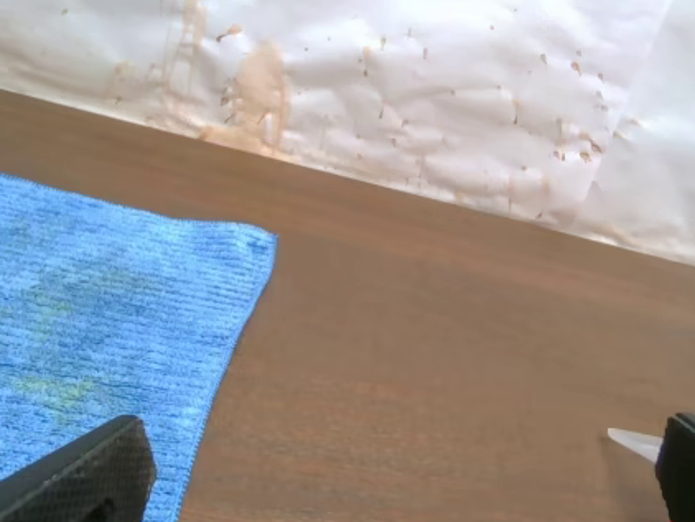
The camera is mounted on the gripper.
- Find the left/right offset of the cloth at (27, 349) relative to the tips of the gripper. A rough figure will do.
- 22cm left, roughly.
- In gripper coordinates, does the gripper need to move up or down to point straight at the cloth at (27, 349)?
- Move down.
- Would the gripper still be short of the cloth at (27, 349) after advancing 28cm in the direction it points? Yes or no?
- no
